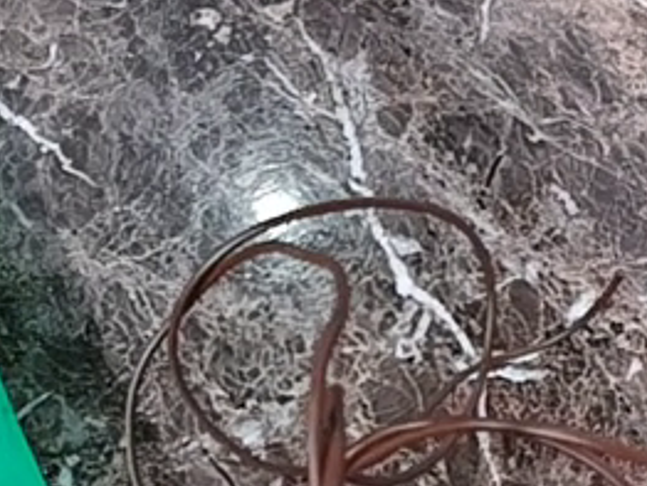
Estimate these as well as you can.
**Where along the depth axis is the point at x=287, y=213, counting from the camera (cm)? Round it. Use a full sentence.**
Relative to the camera, the point at x=287, y=213 sits at a depth of 35cm.

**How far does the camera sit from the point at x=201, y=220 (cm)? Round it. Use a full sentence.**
The camera is separated from the point at x=201, y=220 by 36cm.

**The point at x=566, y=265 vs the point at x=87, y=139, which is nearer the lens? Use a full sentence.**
Weighing the point at x=566, y=265 against the point at x=87, y=139 for camera distance, the nearer is the point at x=566, y=265.

